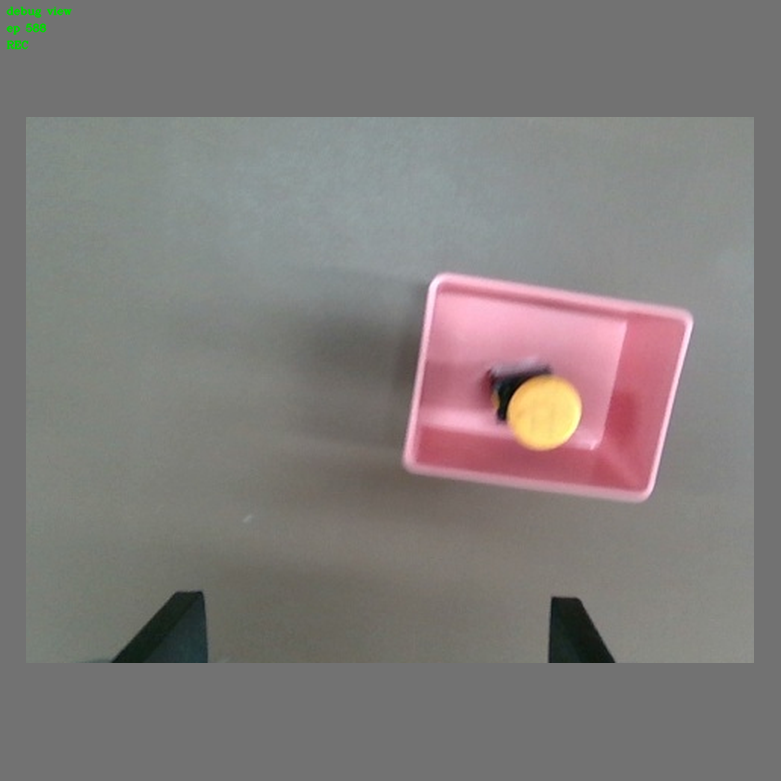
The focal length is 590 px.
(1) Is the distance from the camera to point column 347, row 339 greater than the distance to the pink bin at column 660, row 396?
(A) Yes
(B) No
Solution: A
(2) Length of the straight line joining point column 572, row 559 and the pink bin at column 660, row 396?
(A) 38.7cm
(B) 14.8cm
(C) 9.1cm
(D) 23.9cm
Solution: B
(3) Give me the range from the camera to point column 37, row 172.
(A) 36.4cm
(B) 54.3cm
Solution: A
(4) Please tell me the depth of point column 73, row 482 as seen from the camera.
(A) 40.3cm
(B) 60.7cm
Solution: A
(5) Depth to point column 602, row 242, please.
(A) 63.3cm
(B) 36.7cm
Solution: B
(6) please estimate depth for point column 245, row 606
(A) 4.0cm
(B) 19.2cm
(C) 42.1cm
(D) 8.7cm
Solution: C
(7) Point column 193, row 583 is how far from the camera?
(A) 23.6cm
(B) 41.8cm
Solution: B
